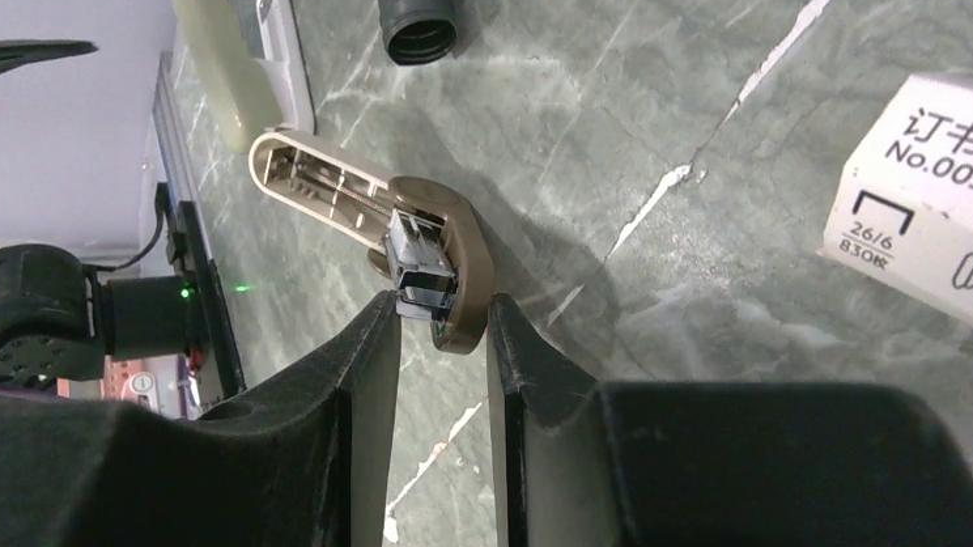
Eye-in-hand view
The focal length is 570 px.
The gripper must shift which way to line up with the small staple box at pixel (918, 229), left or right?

right

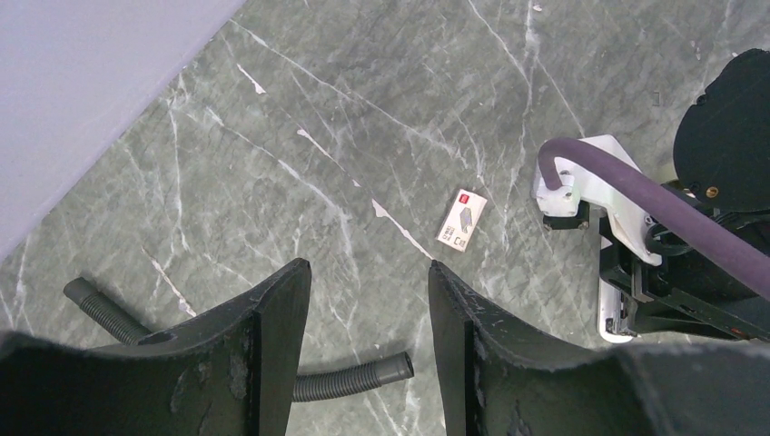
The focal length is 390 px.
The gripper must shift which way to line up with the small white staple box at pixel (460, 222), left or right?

right

